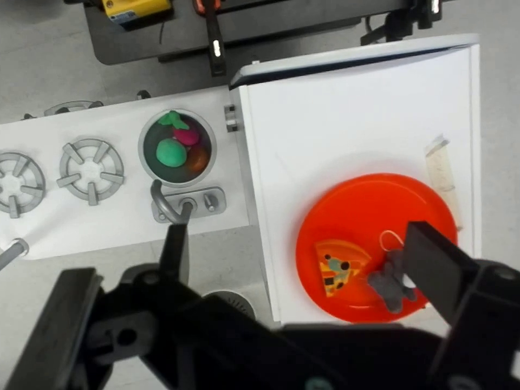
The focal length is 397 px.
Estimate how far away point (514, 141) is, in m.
1.282
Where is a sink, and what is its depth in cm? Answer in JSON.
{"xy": [142, 154], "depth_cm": 84.5}
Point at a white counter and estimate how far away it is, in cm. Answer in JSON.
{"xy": [118, 231], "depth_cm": 88.6}
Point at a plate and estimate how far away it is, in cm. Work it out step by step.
Location: (367, 208)
Opposite edges: (335, 317), (407, 176)
Apparent size = sqrt((407 - 335)^2 + (317 - 176)^2) = 158 px
Real size ≈ 18.4 cm
Distance from the camera = focal length * real size / apparent size = 397 * 18.4 / 158 = 46.2 cm
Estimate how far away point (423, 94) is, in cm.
43.5
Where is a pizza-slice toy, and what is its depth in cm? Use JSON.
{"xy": [340, 266], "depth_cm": 46.0}
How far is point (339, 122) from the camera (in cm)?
44.5
